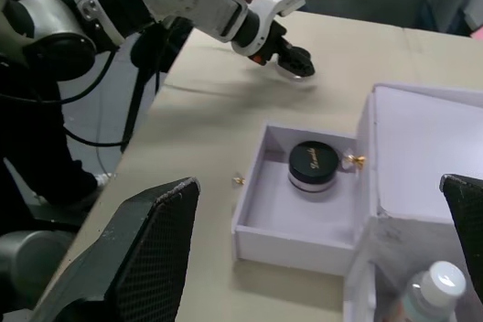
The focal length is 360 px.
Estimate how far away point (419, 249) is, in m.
0.260
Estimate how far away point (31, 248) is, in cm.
42.1
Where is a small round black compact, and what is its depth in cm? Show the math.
Location: (313, 163)
Edges: (289, 166), (338, 166)
Size in the image = 338 - 289 = 49 px
True size ≈ 5.0 cm
Depth = focal length × true size / size in the image = 360 × 5.0 / 49 = 36.7 cm
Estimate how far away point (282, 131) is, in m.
0.390
